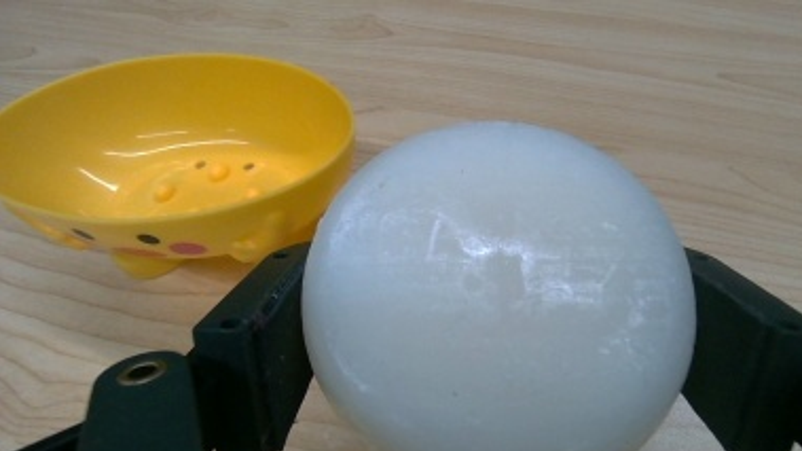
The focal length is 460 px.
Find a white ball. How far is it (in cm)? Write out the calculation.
Position in the image: (500, 305)
Edge pixels: (303, 312), (693, 312)
Apparent size = 693 − 303 = 390 px
True size ≈ 5.9 cm
Depth = focal length × true size ÷ apparent size = 460 × 5.9 ÷ 390 = 7.0 cm
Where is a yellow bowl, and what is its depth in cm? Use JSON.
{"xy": [174, 155], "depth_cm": 17.9}
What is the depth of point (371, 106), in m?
0.228
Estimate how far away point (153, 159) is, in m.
0.178
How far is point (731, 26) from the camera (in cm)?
24.5
